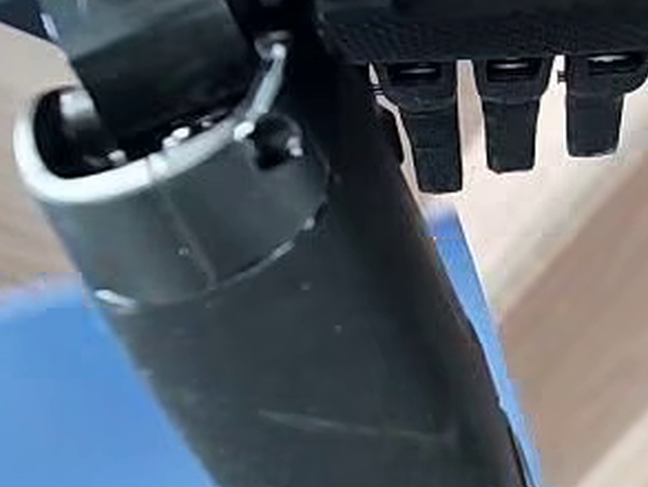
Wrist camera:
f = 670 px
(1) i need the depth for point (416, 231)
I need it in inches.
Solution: The distance between the lens and point (416, 231) is 2.8 in.
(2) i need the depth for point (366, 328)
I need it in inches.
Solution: The distance between the lens and point (366, 328) is 2.6 in.
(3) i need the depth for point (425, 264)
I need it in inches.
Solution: The distance between the lens and point (425, 264) is 2.8 in.
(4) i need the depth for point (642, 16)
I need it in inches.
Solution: The distance between the lens and point (642, 16) is 2.3 in.
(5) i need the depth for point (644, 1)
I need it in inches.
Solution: The distance between the lens and point (644, 1) is 2.2 in.
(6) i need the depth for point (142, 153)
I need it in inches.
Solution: The distance between the lens and point (142, 153) is 2.5 in.
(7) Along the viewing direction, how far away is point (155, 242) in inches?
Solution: The scene depth at point (155, 242) is 2.3 in.
